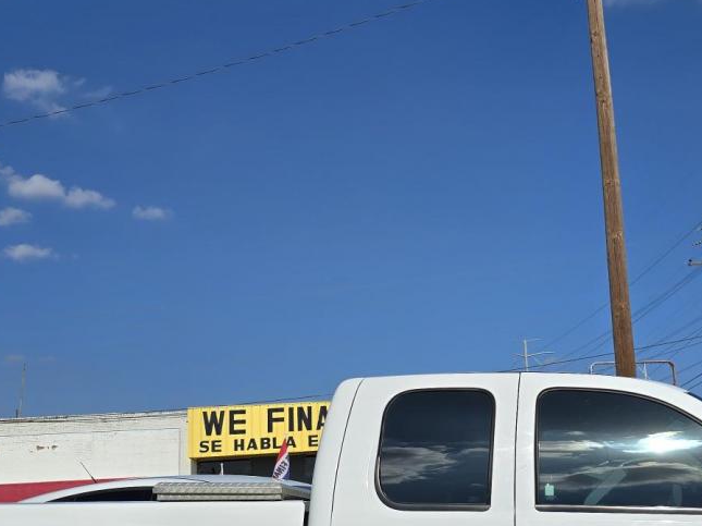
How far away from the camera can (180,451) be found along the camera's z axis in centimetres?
4242

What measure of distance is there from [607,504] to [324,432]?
1235 mm

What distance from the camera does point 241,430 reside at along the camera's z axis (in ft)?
138

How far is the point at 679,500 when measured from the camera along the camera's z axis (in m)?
4.27

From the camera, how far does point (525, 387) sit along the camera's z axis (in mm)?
4561

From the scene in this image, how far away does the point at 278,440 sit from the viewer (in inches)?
1618

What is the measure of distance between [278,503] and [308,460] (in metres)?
38.4

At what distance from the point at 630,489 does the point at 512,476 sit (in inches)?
19.5

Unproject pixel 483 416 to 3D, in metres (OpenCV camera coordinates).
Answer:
(0.56, 0.65, 4.52)

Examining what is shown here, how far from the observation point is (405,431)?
4568 millimetres

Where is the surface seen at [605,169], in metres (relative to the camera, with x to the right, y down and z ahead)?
(3.05, -1.12, 12.74)

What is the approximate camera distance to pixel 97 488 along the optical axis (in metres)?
7.29

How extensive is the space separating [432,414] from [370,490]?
1.39ft

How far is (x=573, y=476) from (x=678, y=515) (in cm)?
45

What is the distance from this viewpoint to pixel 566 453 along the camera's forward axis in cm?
439

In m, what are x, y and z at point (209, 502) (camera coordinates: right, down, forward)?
(-0.58, 1.00, 4.53)

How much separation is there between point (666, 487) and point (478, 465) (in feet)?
2.56

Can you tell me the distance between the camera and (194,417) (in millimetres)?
42354
